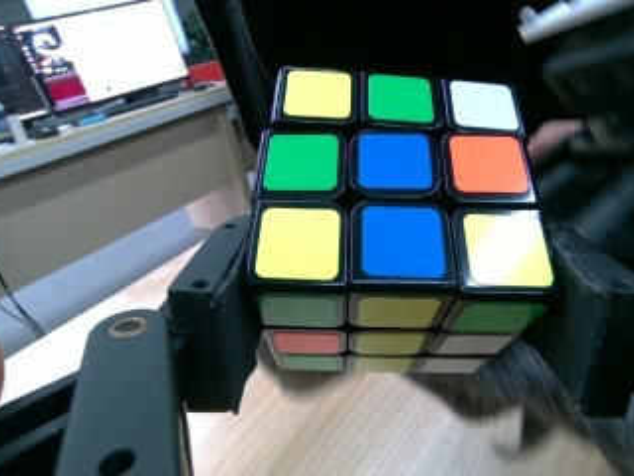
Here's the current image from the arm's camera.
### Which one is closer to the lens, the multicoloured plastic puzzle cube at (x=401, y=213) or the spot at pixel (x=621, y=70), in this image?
the multicoloured plastic puzzle cube at (x=401, y=213)

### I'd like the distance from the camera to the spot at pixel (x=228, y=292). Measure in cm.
~7 centimetres

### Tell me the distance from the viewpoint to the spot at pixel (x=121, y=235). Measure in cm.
~163 centimetres

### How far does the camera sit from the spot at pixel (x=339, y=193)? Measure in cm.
~9 centimetres

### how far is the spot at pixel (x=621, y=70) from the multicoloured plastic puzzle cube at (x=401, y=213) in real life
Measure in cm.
~11 centimetres

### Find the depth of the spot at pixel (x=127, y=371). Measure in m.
~0.06 metres

